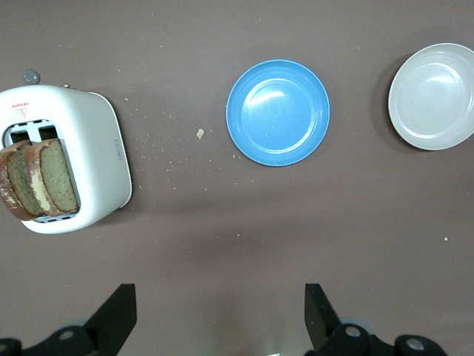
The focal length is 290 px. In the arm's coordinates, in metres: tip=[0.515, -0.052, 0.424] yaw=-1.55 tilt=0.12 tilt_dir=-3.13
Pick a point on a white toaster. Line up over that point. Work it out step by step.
White toaster: pixel (37, 113)
Where the gripper would land: (234, 167)
Offset right in the image ~ -0.276 m
Offset up in the image ~ 0.112 m
Image right, in the arm's axes = (cos(yaw), sin(yaw)) = (cos(-1.55), sin(-1.55)) = (0.021, -1.000)
Image up, in the arm's axes = (-sin(yaw), cos(yaw)) = (1.000, 0.021)
Move = offset right * image right + offset up * image up = -0.276 * (0.021, -1.000) + 0.112 * (1.000, 0.021) = (0.106, 0.278) m
Goal = tip + move = (0.515, -0.052) + (0.106, 0.278) = (0.621, 0.226) m
Length of the move = sqrt(0.106**2 + 0.278**2) = 0.298 m
Lined up to begin with (within 0.02 m)? 0.298 >= 0.02, so no
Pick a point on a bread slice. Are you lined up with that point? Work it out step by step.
Bread slice: pixel (17, 194)
Where the gripper would land: (234, 167)
Offset right in the image ~ -0.282 m
Offset up in the image ~ 0.006 m, ignoring height (the point only appears below the landing spot because of the viewpoint)
Image right, in the arm's axes = (cos(yaw), sin(yaw)) = (cos(-1.55), sin(-1.55)) = (0.021, -1.000)
Image up, in the arm's axes = (-sin(yaw), cos(yaw)) = (1.000, 0.021)
Move = offset right * image right + offset up * image up = -0.282 * (0.021, -1.000) + 0.006 * (1.000, 0.021) = (0.000, 0.282) m
Goal = tip + move = (0.515, -0.052) + (0.000, 0.282) = (0.515, 0.230) m
Length of the move = sqrt(0.000**2 + 0.282**2) = 0.282 m
Lined up (within 0.02 m)? 0.282 >= 0.02, so no
